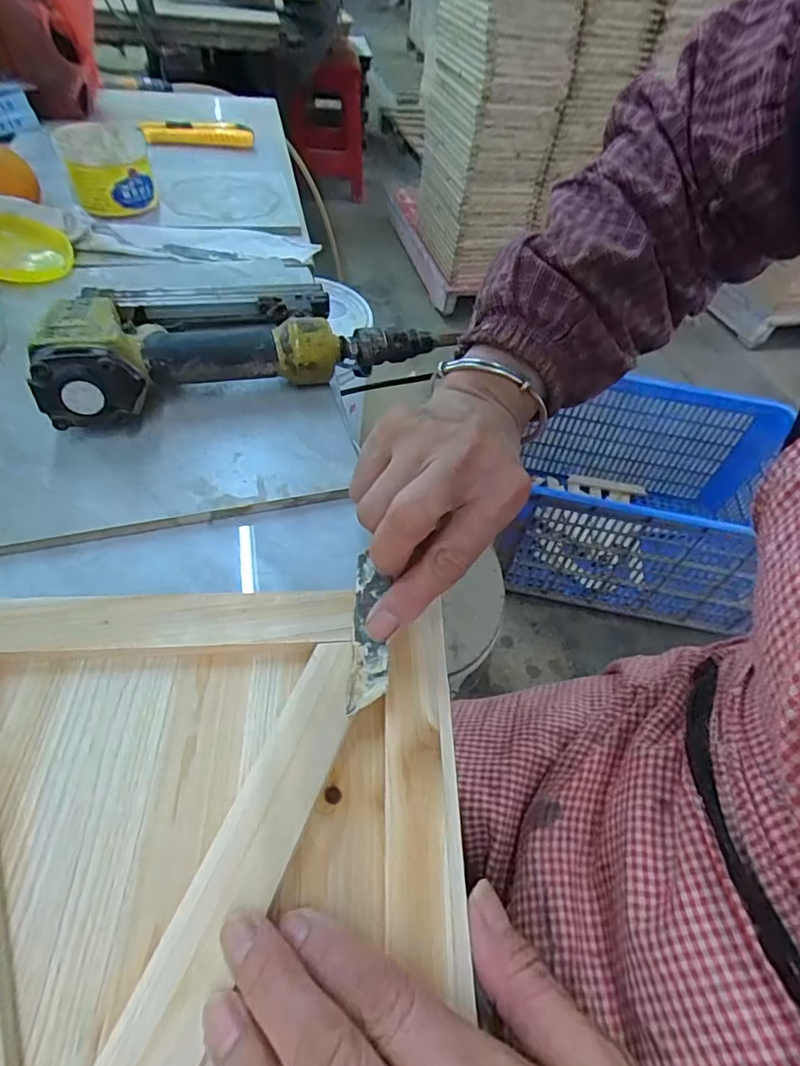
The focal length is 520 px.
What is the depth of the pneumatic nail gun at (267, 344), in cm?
36.4
